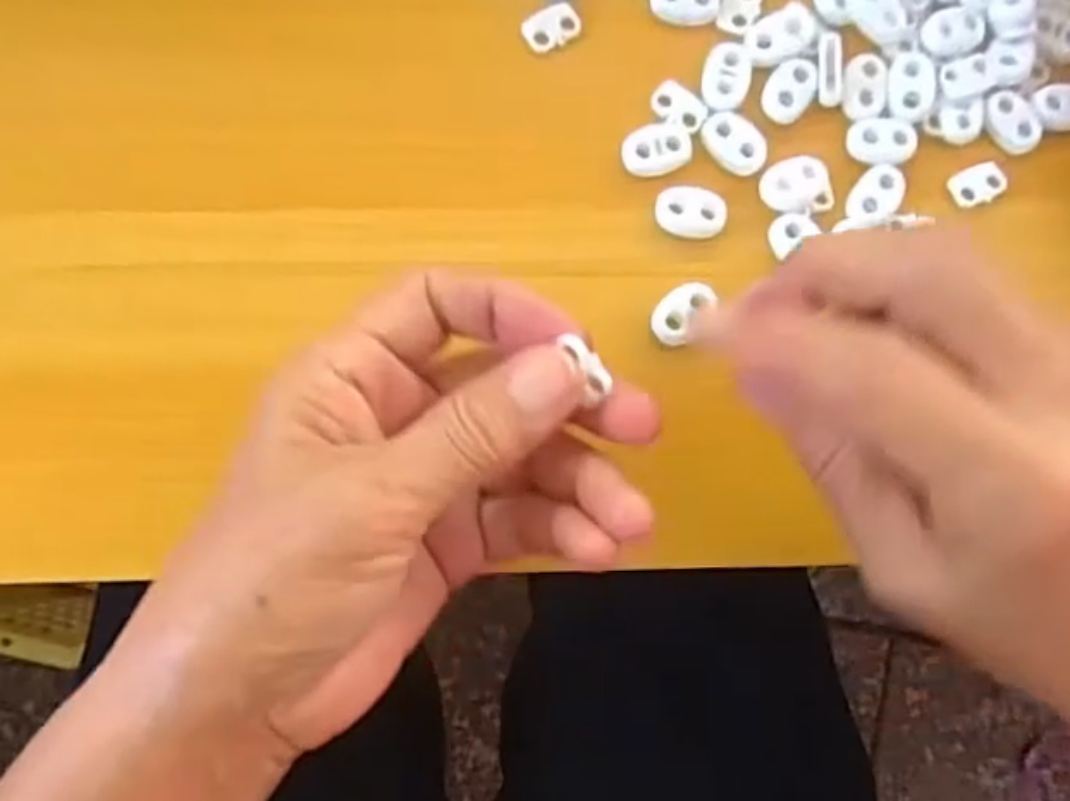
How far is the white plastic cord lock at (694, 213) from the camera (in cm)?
30.6
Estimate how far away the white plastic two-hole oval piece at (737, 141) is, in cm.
30.9
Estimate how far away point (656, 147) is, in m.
0.304
